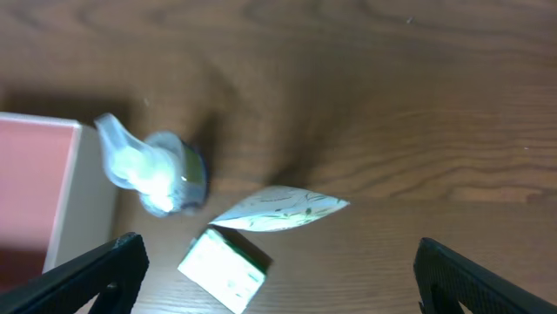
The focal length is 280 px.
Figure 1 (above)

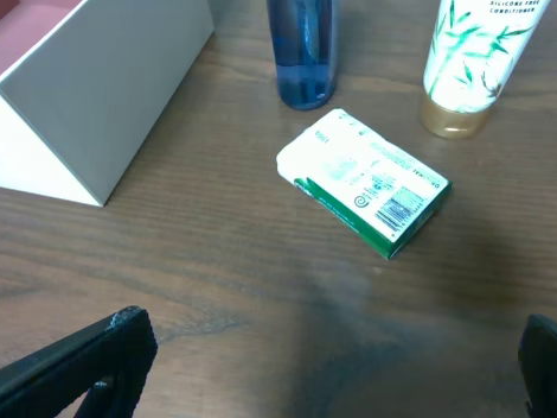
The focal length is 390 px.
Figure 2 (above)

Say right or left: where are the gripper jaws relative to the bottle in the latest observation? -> left
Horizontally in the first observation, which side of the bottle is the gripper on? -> right
